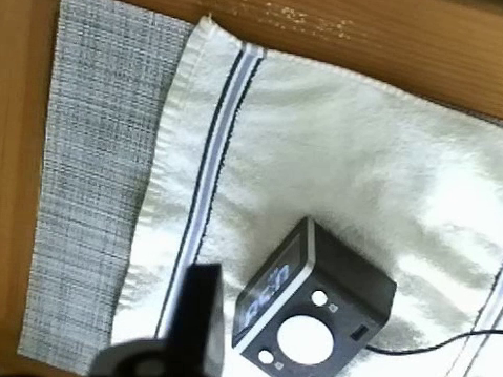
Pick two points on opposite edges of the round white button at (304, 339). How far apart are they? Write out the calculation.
Real size: about 4.0 cm
Edge pixels: (277, 331), (332, 349)
Size in the image = sqrt((332 - 277)^2 + (349 - 331)^2) = 58 px
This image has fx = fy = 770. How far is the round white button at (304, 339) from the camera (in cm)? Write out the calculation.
Depth = focal length * real size / size in the image = 770 * 4.0 / 58 = 53.1 cm
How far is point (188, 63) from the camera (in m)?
0.535
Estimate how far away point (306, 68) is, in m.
0.518
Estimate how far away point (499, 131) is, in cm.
51.0
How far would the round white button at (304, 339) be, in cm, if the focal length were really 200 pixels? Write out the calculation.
Depth = focal length * real size / size in the image = 200 * 4.0 / 58 = 13.8 cm
